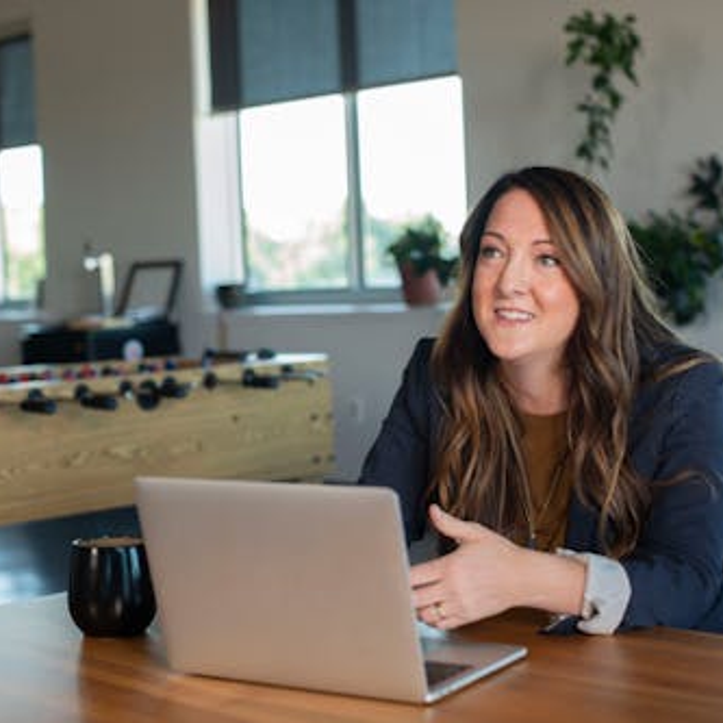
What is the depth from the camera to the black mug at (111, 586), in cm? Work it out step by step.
Opposite edges: (111, 536), (111, 637)
Real size across the line of sight ≈ 10.5 cm
Size in pixels = 637 − 536 = 101 px
Focal length ≈ 1410 px
Depth = focal length × real size / size in pixels = 1410 × 10.5 / 101 = 146.6 cm
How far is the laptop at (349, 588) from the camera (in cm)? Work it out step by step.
Opposite edges: (161, 637), (527, 650)
Real size across the line of sight ≈ 31.7 cm
Size in pixels = √((527 − 161)² + (650 − 637)²) = 366 px
Depth = focal length × real size / size in pixels = 1410 × 31.7 / 366 = 122.1 cm
